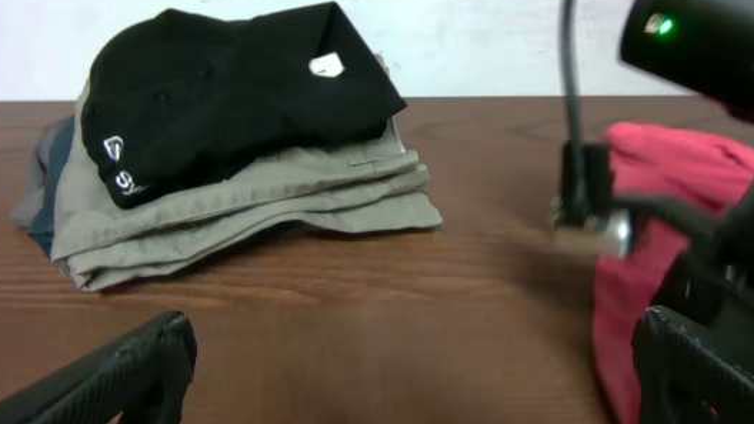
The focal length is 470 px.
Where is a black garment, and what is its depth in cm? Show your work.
Position in the image: (207, 94)
Edges: (82, 127), (366, 47)
Size in pixels = √((366 - 82)² + (127 - 47)²) = 295 px
Physical size ≈ 22.8 cm
Distance from the camera = focal length × physical size / size in pixels = 470 × 22.8 / 295 = 36.3 cm
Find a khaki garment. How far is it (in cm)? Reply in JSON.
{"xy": [344, 189], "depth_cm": 35.8}
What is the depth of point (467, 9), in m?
0.561
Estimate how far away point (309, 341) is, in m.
0.287
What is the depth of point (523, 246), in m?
0.368
